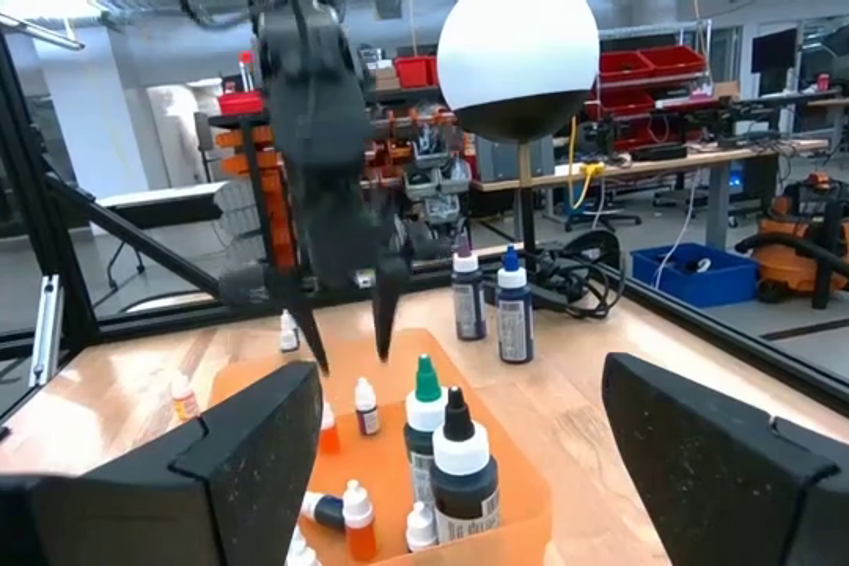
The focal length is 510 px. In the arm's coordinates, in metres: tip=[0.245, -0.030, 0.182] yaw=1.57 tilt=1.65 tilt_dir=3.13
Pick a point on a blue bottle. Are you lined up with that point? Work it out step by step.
Blue bottle: at (513, 283)
Where the gripper would land if lowered vertically: below the picture
Error right in the picture ≈ 0.074 m
Error up in the picture ≈ 0.373 m
Picture right, in the arm's axes = (cos(yaw), sin(yaw)) = (cos(1.57), sin(1.57)) = (0.001, 1.000)
Picture up, in the arm's axes = (-sin(yaw), cos(yaw)) = (-1.000, 0.001)
Move = error right × picture right + error up × picture up = 0.074 × (0.001, 1.000) + 0.373 × (-1.000, 0.001) = (-0.373, 0.074) m
Goal = tip + move = (0.245, -0.030) + (-0.373, 0.074) = (-0.128, 0.044) m
Length of the move = √((-0.373)² + 0.074²) = 0.380 m
Lined up (within 0.02 m)? 0.380 ≥ 0.02, so no
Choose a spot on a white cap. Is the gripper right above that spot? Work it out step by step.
White cap: at (359, 513)
Where the gripper would land if lowered vertically: below the picture
Error right in the picture ≈ -0.061 m
Error up in the picture ≈ 0.146 m
Picture right, in the arm's axes = (cos(yaw), sin(yaw)) = (cos(1.57), sin(1.57)) = (0.001, 1.000)
Picture up, in the arm's axes = (-sin(yaw), cos(yaw)) = (-1.000, 0.001)
Move = error right × picture right + error up × picture up = -0.061 × (0.001, 1.000) + 0.146 × (-1.000, 0.001) = (-0.146, -0.061) m
Goal = tip + move = (0.245, -0.030) + (-0.146, -0.061) = (0.099, -0.091) m
Length of the move = √((-0.146)² + (-0.061)²) = 0.158 m
Lined up (within 0.02 m)? 0.158 ≥ 0.02, so no
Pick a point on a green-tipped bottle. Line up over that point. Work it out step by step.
Green-tipped bottle: at (425, 400)
Where the gripper would land if lowered vertically: below the picture
Error right in the picture ≈ -0.015 m
Error up in the picture ≈ 0.152 m
Picture right, in the arm's axes = (cos(yaw), sin(yaw)) = (cos(1.57), sin(1.57)) = (0.001, 1.000)
Picture up, in the arm's axes = (-sin(yaw), cos(yaw)) = (-1.000, 0.001)
Move = error right × picture right + error up × picture up = -0.015 × (0.001, 1.000) + 0.152 × (-1.000, 0.001) = (-0.152, -0.015) m
Goal = tip + move = (0.245, -0.030) + (-0.152, -0.015) = (0.093, -0.045) m
Length of the move = √((-0.152)² + (-0.015)²) = 0.153 m
Lined up before moving (within 0.02 m)? 0.153 ≥ 0.02, so no
